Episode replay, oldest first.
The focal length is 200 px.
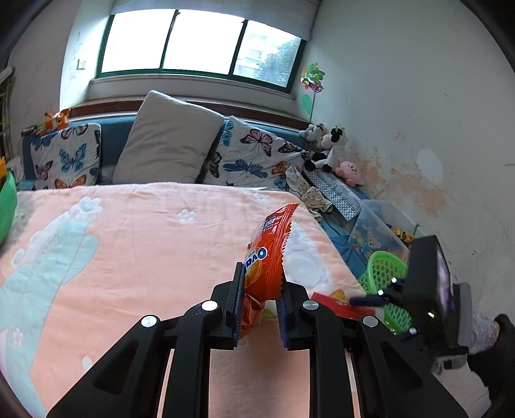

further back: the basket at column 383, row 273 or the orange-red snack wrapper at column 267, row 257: the basket
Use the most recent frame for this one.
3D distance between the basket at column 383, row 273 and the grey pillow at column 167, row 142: 111.6 cm
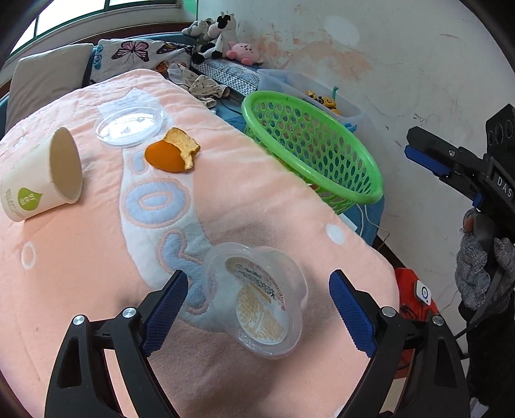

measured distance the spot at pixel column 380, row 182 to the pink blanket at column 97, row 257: 38.1 cm
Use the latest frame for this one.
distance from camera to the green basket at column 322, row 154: 41.4 cm
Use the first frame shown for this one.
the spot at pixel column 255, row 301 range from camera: 10.6 cm
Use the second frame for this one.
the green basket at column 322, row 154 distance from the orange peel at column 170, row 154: 35.3 cm
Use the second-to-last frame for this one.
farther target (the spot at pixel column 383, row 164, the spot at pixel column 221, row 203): the spot at pixel column 383, row 164
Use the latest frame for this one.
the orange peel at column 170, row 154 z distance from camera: 15.6 cm
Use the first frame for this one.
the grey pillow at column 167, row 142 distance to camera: 92.4 cm
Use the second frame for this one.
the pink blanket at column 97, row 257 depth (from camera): 11.0 cm
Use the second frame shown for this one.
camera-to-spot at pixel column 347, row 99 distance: 73.5 cm
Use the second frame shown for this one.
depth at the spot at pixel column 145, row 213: 14.3 cm
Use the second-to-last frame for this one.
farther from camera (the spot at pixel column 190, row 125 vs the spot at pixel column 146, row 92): the spot at pixel column 146, row 92
